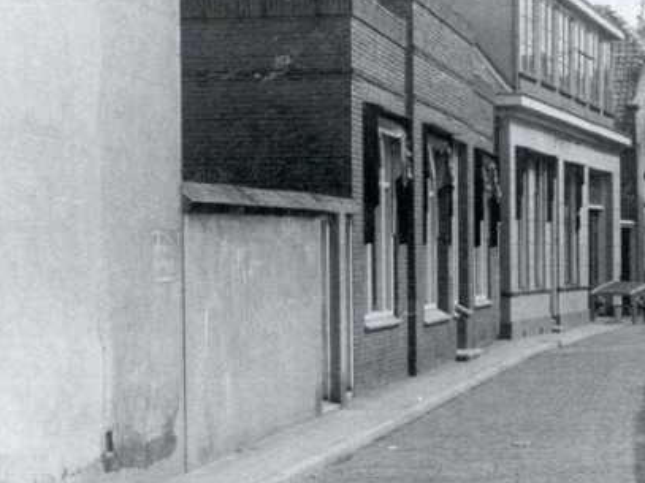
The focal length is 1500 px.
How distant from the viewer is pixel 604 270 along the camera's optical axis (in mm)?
37789

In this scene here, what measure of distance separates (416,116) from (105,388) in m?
11.0

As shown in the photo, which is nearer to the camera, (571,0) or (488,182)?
(488,182)

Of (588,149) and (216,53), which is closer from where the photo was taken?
(216,53)

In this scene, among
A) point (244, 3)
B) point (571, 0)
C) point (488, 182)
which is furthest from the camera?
point (571, 0)

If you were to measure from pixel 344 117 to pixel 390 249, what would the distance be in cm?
294

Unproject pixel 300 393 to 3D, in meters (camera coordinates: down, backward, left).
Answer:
(1.54, -15.24, 0.22)

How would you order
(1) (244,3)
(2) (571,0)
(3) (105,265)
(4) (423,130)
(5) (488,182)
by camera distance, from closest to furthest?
(3) (105,265), (1) (244,3), (4) (423,130), (5) (488,182), (2) (571,0)

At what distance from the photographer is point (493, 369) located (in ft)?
72.5

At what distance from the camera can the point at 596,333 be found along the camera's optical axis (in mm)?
31871

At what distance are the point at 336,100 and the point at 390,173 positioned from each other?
104 inches

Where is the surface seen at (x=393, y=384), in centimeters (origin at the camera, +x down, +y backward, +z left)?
(186, -1957, -93)

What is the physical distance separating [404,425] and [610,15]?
88.1 feet

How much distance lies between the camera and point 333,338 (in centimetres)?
1706

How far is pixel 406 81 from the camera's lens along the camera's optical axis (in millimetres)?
20299

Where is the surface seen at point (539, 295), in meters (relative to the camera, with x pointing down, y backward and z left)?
(1.12, -31.04, -4.50)

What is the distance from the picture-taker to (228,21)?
57.0 ft

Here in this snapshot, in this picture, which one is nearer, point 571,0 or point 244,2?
point 244,2

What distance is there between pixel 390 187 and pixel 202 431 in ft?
26.1

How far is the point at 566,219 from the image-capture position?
3382 centimetres

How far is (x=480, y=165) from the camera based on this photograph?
25.8 meters

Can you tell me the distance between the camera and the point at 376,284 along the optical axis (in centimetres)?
1927

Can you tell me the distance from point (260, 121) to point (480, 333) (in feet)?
31.3
